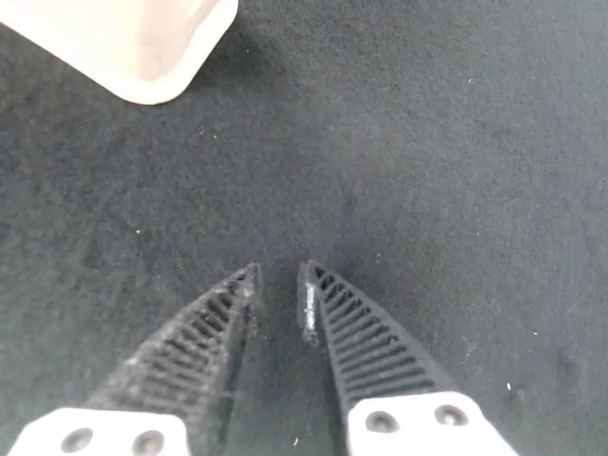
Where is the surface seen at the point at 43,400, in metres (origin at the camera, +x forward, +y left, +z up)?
(0.137, 0.081, -0.057)

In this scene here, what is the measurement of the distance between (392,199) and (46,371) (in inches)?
6.03

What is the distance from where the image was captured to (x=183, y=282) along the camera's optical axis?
0.160 m

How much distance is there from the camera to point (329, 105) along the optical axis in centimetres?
20.0

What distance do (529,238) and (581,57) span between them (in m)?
0.136

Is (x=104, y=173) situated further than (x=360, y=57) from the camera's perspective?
No

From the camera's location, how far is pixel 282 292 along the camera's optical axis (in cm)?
17.4

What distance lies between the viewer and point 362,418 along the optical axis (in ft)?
0.243

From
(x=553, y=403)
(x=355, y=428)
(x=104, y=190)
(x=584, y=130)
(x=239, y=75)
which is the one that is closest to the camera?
(x=355, y=428)

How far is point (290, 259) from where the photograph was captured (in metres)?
0.178

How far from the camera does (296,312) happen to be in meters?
0.175

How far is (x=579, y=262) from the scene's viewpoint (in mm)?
243

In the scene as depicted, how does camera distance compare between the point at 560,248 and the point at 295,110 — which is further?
the point at 560,248

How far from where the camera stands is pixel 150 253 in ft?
0.519

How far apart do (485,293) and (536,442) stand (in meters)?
0.075

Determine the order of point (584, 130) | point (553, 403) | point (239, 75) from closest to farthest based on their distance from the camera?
point (239, 75) → point (553, 403) → point (584, 130)

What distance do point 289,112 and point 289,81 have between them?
0.015 meters

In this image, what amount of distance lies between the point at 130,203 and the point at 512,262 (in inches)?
7.33

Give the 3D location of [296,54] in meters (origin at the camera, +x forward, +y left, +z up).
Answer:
(0.198, 0.001, 0.076)

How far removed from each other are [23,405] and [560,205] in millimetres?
268

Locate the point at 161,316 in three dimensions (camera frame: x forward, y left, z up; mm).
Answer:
(155, 49, -35)

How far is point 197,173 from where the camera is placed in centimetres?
17.0

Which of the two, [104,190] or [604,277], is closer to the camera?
[104,190]
